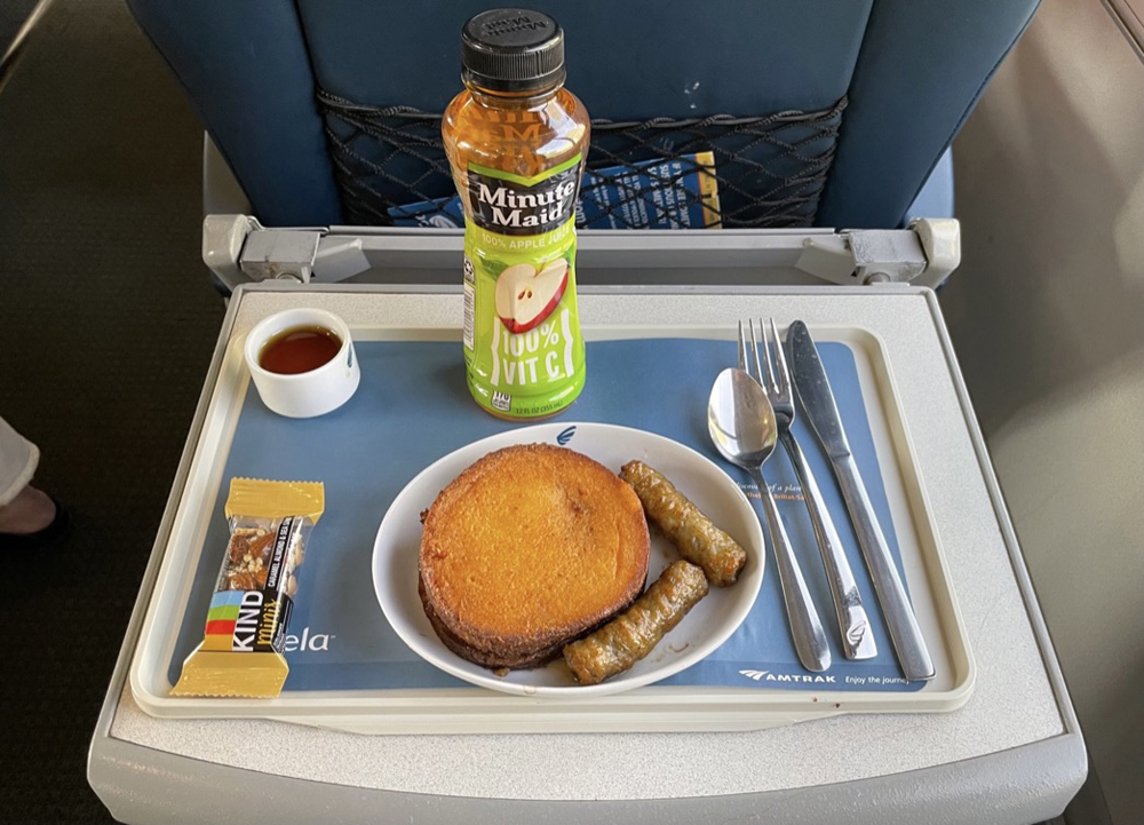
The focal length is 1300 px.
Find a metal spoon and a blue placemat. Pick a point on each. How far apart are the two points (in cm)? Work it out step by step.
Metal spoon: pixel (751, 451), depth ≈ 62.3 cm
Blue placemat: pixel (449, 419), depth ≈ 64.4 cm
Difference in the image plane ≈ 14.8 cm
Depth difference = 64.4 − 62.3 = 2.1 cm
Straight-line distance = √(difference in the image plane² + depth difference²) = √(14.8² + 2.1²) = 14.9 cm
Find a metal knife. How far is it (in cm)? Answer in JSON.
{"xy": [858, 502], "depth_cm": 60.9}
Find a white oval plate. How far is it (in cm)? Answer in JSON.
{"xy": [610, 454], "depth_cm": 61.5}
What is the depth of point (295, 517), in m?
0.591
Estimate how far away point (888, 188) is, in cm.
74.4
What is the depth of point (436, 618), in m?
0.553
